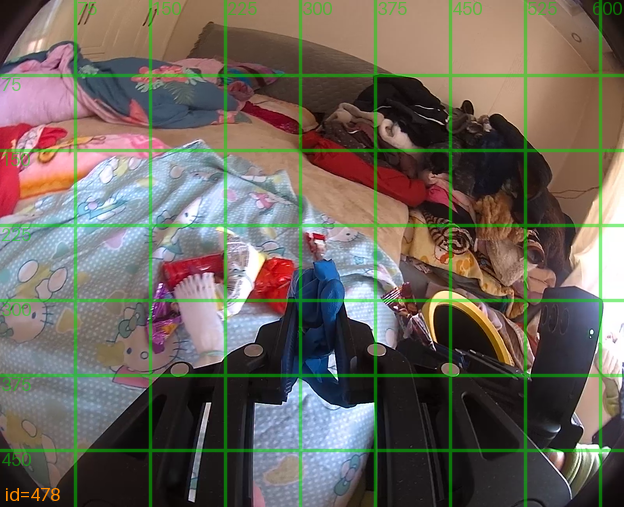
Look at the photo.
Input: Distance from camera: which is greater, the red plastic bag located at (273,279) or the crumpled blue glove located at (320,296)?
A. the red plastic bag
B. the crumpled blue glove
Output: A. the red plastic bag
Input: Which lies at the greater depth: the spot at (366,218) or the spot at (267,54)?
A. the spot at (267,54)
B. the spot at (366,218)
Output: A. the spot at (267,54)
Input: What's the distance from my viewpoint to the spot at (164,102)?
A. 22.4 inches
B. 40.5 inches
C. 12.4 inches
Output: A. 22.4 inches
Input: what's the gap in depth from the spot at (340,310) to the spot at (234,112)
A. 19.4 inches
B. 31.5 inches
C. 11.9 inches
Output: B. 31.5 inches
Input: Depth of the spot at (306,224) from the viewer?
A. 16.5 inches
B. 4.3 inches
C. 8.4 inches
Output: A. 16.5 inches
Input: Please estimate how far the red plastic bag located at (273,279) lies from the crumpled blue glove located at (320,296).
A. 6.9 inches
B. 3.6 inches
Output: A. 6.9 inches
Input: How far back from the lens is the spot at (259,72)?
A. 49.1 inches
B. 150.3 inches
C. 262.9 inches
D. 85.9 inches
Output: A. 49.1 inches
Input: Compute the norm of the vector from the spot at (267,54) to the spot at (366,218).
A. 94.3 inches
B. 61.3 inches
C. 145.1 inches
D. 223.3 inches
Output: B. 61.3 inches
